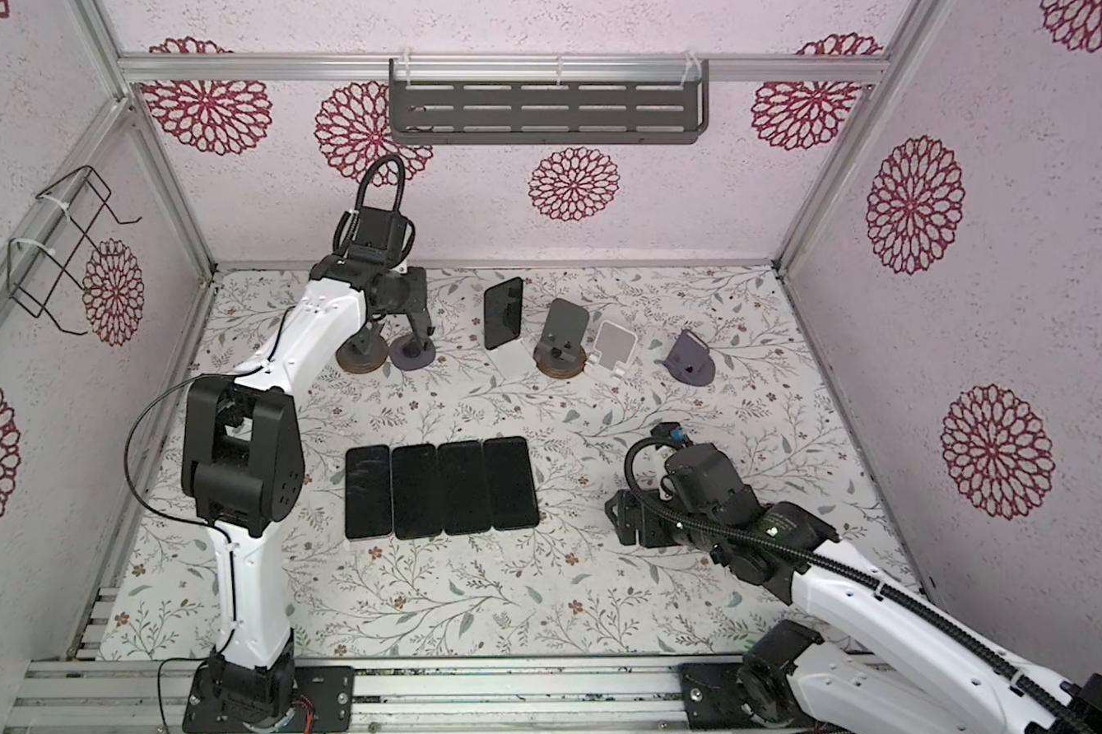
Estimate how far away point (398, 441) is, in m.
0.99
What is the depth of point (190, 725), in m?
0.74
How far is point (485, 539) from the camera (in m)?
0.89
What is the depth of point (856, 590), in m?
0.52
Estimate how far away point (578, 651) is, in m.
0.79
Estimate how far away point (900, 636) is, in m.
0.49
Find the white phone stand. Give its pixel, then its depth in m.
(515, 364), 1.085 m
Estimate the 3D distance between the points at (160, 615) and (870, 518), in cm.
101.4
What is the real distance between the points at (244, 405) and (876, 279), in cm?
101.0
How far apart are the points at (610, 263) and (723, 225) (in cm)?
23.4
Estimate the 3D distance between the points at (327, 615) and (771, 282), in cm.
100.4
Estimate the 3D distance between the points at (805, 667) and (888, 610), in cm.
18.0
